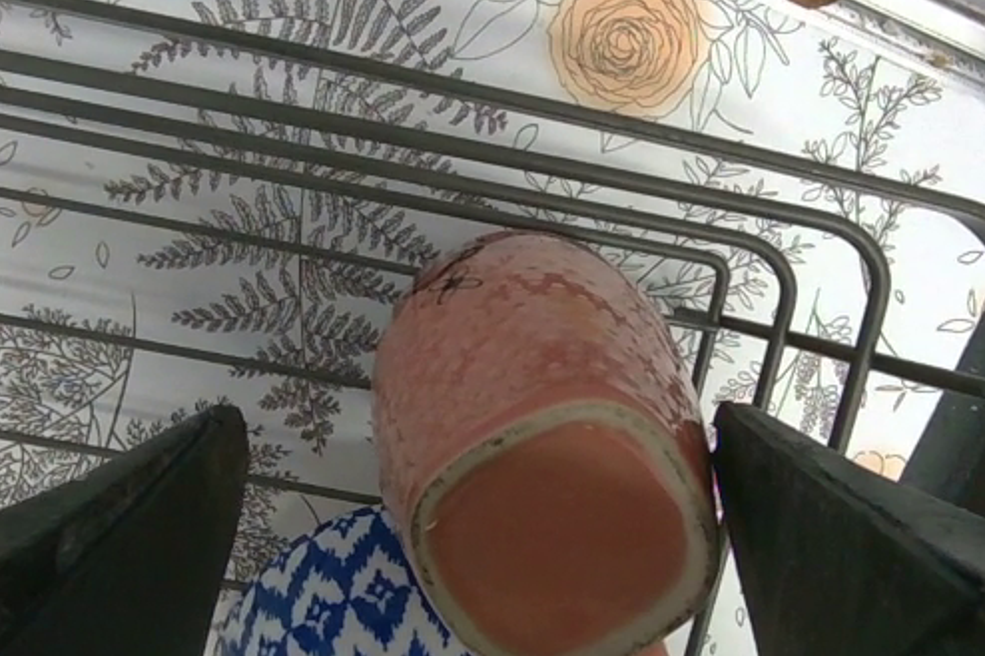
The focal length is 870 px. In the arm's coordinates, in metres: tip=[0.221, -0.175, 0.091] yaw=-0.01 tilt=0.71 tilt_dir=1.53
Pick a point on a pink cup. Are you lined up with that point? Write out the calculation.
Pink cup: at (541, 447)
Where the gripper would land if lowered vertically: (478, 424)
Gap right in the picture ≈ 0.008 m
Gap up in the picture ≈ 0.004 m
Picture right, in the arm's axes = (cos(yaw), sin(yaw)) = (cos(-0.01), sin(-0.01)) = (1.000, -0.010)
Picture up, in the arm's axes = (-sin(yaw), cos(yaw)) = (0.010, 1.000)
Move = gap right × picture right + gap up × picture up = 0.008 × (1.000, -0.010) + 0.004 × (0.010, 1.000) = (0.008, 0.004) m
New position = tip + move = (0.221, -0.175) + (0.008, 0.004) = (0.229, -0.171) m
Distance to move = √(0.008² + 0.004²) = 0.009 m
Lined up (within 0.02 m)? 0.009 < 0.02, so yes
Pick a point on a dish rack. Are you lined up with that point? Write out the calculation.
Dish rack: at (60, 108)
Where the gripper would land if lowered vertically: (478, 424)
Gap right in the picture ≈ -0.107 m
Gap up in the picture ≈ 0.060 m
Picture right, in the arm's axes = (cos(yaw), sin(yaw)) = (cos(-0.01), sin(-0.01)) = (1.000, -0.010)
Picture up, in the arm's axes = (-sin(yaw), cos(yaw)) = (0.010, 1.000)
Move = gap right × picture right + gap up × picture up = -0.107 × (1.000, -0.010) + 0.060 × (0.010, 1.000) = (-0.106, 0.061) m
New position = tip + move = (0.221, -0.175) + (-0.106, 0.061) = (0.115, -0.114) m
Distance to move = √((-0.106)² + 0.061²) = 0.122 m
Lined up (within 0.02 m)? 0.122 ≥ 0.02, so no
